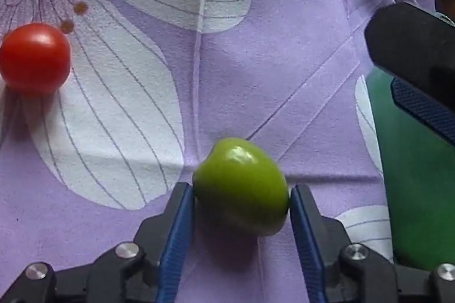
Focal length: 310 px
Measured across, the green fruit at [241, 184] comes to 0.038 metres.
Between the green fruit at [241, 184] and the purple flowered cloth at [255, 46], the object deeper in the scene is the purple flowered cloth.
